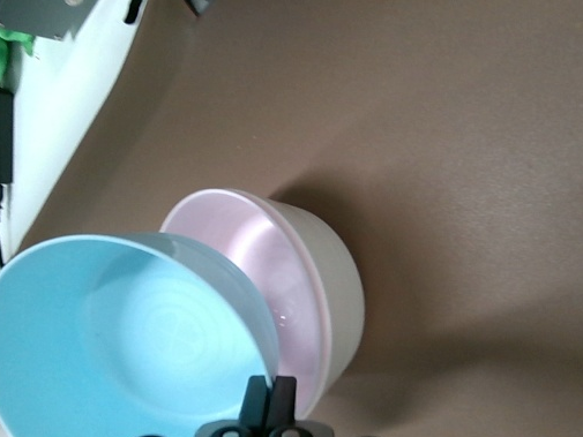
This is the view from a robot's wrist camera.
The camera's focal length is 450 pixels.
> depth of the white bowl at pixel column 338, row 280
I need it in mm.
Maybe 204mm.
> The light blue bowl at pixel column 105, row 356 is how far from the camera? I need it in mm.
Around 196mm.
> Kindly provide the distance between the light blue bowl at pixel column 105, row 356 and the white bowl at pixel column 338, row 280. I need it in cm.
Estimated: 11cm.
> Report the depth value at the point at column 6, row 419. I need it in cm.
Maybe 16cm.
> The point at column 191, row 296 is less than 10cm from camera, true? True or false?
false
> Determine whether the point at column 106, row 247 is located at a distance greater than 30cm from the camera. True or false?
false
